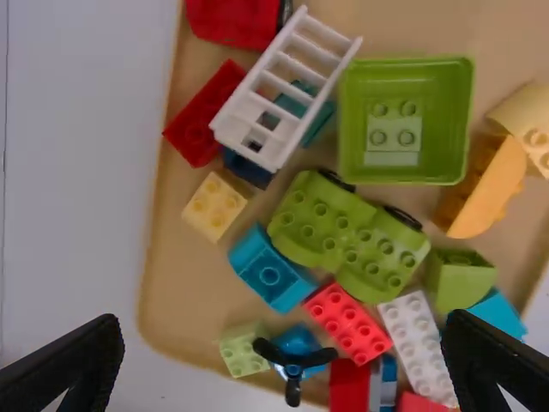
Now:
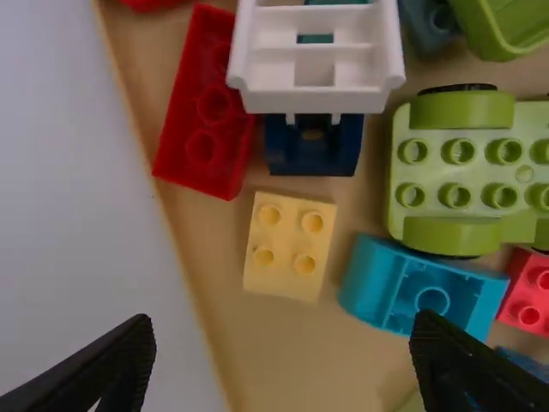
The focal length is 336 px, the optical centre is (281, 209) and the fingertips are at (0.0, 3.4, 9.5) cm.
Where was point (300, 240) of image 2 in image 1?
[220, 208]
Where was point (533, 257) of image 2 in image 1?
[336, 284]
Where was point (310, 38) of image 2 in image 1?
[269, 117]
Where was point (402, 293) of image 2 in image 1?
[258, 263]
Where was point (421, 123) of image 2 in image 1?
[307, 185]
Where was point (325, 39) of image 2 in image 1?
[274, 121]
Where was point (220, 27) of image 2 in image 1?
[235, 77]
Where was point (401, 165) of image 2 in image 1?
[290, 199]
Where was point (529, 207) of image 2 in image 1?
[341, 256]
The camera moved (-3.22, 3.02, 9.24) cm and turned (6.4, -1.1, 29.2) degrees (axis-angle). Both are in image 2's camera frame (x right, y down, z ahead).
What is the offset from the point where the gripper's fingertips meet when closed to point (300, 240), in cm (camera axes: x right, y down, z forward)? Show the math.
Same point in image 1: (220, 208)
Lens distortion: small
Corrected for the turn = (220, 208) rotated by (-6.4, 1.1, -29.2) degrees = (242, 273)
Disparity in x = 242 - 300 = -58 px
Pixels from centre = 242 - 281 = -39 px
Depth = (focal length * move right - pixels from centre * move ahead) / disparity = (336 * (-3.22) - (-39) * 9.24) / (-58) = (-1081.92 - (-360.36)) / (-58) = -721.56 / (-58) = 12.4 cm
Right of the camera = (x - centre x) * depth / focal length = (300 - 281) * 12.4 / 336 = 0.7 cm
Down from the camera = (y - centre y) * depth / focal length = (240 - 209) * 12.4 / 336 = 1.1 cm
From the fingertips = (right, down, depth) - fingertips = (0.7, 1.1, 12.4) - (0.0, 3.4, 9.5) = (0.7, -2.3, 2.9) cm
Between the fingers? no
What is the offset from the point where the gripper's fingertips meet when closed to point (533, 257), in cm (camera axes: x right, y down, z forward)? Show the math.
Same point in image 1: (336, 284)
Lens distortion: small
Corrected for the turn = (336, 284) rotated by (-6.4, 1.1, -29.2) degrees = (384, 284)
Disparity in x = 384 - 533 = -149 px
Pixels from centre = 384 - 281 = 103 px
Depth = (focal length * move right - pixels from centre * move ahead) / disparity = (336 * (-3.22) - 103 * 9.24) / (-149) = (-1081.92 - 951.72) / (-149) = -2033.64 / (-149) = 13.6 cm
Right of the camera = (x - centre x) * depth / focal length = (533 - 281) * 13.6 / 336 = 10.2 cm
Down from the camera = (y - centre y) * depth / focal length = (257 - 209) * 13.6 / 336 = 1.9 cm
From the fingertips = (right, down, depth) - fingertips = (10.2, 1.9, 13.6) - (0.0, 3.4, 9.5) = (10.2, -1.5, 4.1) cm
Between the fingers? no
